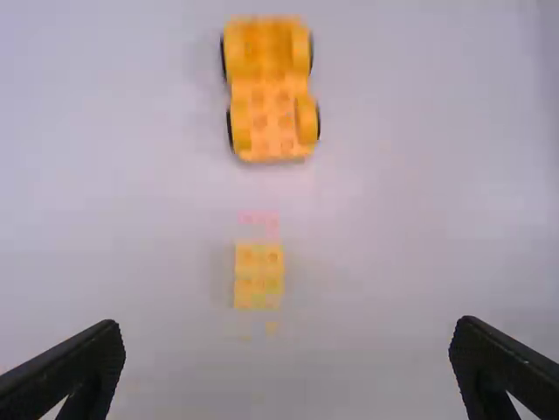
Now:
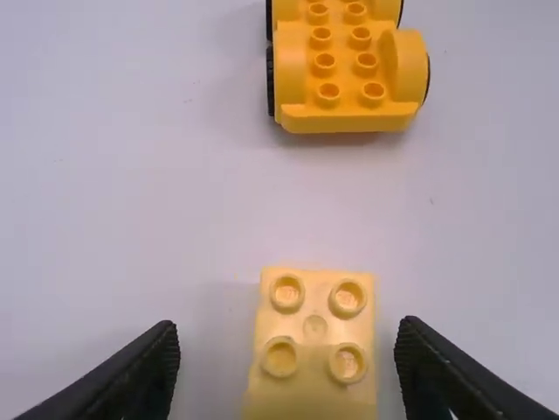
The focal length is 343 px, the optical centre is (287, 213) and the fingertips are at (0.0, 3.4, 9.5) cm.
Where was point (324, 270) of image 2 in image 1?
[262, 247]
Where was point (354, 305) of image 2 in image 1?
[274, 261]
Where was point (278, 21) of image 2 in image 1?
[231, 79]
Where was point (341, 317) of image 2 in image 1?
[269, 267]
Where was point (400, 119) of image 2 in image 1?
[303, 156]
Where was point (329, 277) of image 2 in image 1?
[265, 252]
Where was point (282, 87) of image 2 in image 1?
[237, 142]
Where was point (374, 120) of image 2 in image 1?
[289, 155]
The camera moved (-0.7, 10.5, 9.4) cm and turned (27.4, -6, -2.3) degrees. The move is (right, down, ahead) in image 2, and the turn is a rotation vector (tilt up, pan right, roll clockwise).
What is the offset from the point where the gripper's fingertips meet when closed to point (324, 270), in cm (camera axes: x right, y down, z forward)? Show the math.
In image 1: (262, 247)
Lens distortion: small
Without the rotation = (262, 247) rotated by (-27.4, 6, 2.3) degrees = (292, 435)
Shift in y = 435 - 270 = 165 px
Pixels from centre = 435 - 213 = 222 px
Depth = (focal length * move down - pixels from centre * move ahead) / shift = (343 * 10.5 - 222 * 9.4) / 165 = (3601.5 - 2086.8) / 165 = 1514.7 / 165 = 9.2 cm
Right of the camera = (x - centre x) * depth / focal length = (324 - 287) * 9.2 / 343 = 1.0 cm
Down from the camera = (y - centre y) * depth / focal length = (270 - 213) * 9.2 / 343 = 1.5 cm
Offset = (right, down, depth) - fingertips = (1.0, 1.5, 9.2) - (0.0, 3.4, 9.5) = (1.0, -1.9, -0.3) cm
Would the fingertips close on that exact spot? no
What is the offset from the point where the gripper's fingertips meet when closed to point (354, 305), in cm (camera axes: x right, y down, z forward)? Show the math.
In image 1: (274, 261)
Lens distortion: small
Without the rotation = (274, 261) rotated by (-27.4, 6, 2.3) degrees = (306, 457)
Shift in y = 457 - 305 = 152 px
Pixels from centre = 457 - 213 = 244 px
Depth = (focal length * move down - pixels from centre * move ahead) / shift = (343 * 10.5 - 244 * 9.4) / 152 = (3601.5 - 2293.6) / 152 = 1307.9 / 152 = 8.6 cm
Right of the camera = (x - centre x) * depth / focal length = (354 - 287) * 8.6 / 343 = 1.7 cm
Down from the camera = (y - centre y) * depth / focal length = (305 - 213) * 8.6 / 343 = 2.3 cm
Offset = (right, down, depth) - fingertips = (1.7, 2.3, 8.6) - (0.0, 3.4, 9.5) = (1.7, -1.1, -0.9) cm
Would the fingertips close on that exact spot? maybe
